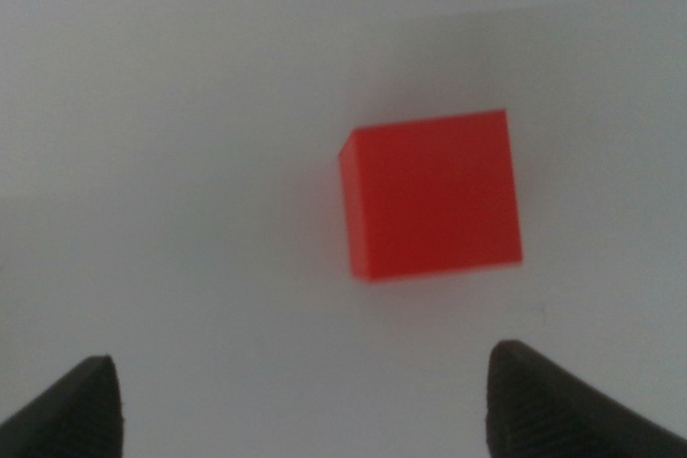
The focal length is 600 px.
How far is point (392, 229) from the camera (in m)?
0.200
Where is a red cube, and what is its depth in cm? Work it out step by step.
Pixel: (433, 196)
Opposite edges: (419, 119), (438, 273)
Span in pixels = √((438 - 419)² + (273 - 119)²) = 155 px
Physical span ≈ 5.2 cm
Distance from the camera = focal length × physical span / span in pixels = 600 × 5.2 / 155 = 20.1 cm
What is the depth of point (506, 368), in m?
0.108
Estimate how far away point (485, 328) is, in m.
0.249
